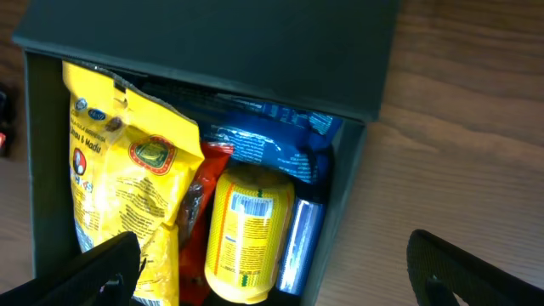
**From the wrist camera, does the box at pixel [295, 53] show up left or right of the gripper?**
right

**How far must I translate sideways so my jaws align with the yellow snack packet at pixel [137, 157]?**
7.8 cm left

**how far is the yellow snack packet in front of gripper along the direction its pointing**
around 7.3 cm

**Along the approach axis only, how far from the fingertips to the box?**
around 7.7 cm

**how much up/down does the arm need to go, in the tool frame, to face the box straight on**
5.8 cm up

